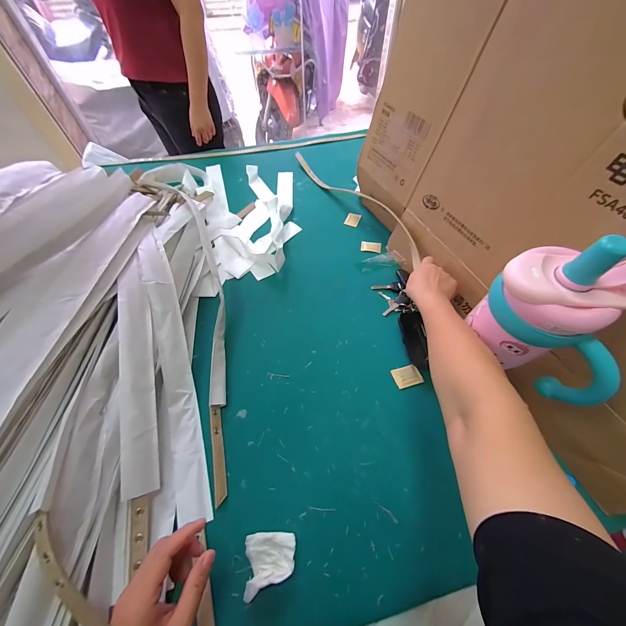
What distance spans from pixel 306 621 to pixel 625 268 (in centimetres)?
50.3

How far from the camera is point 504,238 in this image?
0.425m

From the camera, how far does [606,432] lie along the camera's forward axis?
357 millimetres

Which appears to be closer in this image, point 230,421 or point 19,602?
point 19,602

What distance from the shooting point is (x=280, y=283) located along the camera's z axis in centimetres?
61.5

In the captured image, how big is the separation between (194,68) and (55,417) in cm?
114.4

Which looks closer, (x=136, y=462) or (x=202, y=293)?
(x=136, y=462)

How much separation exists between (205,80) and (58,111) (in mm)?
1264

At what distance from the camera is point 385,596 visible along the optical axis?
0.328 m

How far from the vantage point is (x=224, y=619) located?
1.052ft

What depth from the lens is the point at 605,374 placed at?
0.275 m

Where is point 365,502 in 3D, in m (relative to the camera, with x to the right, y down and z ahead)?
(0.074, 0.267, 0.380)

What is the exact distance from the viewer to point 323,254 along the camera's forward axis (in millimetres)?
666

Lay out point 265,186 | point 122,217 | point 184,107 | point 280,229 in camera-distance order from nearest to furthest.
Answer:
point 122,217
point 280,229
point 265,186
point 184,107

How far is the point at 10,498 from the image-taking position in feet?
0.980

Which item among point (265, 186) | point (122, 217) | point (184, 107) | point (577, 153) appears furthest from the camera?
point (184, 107)

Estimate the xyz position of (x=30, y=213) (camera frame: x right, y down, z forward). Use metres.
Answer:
(-0.429, -0.151, 0.407)

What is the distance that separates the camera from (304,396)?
464 mm

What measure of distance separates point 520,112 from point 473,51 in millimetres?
128

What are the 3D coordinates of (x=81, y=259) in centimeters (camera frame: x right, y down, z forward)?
(-37.3, -8.6, 43.4)

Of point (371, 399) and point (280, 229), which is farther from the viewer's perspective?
point (280, 229)

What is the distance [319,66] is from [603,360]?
9.316 feet

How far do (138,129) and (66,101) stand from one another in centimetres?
56.7
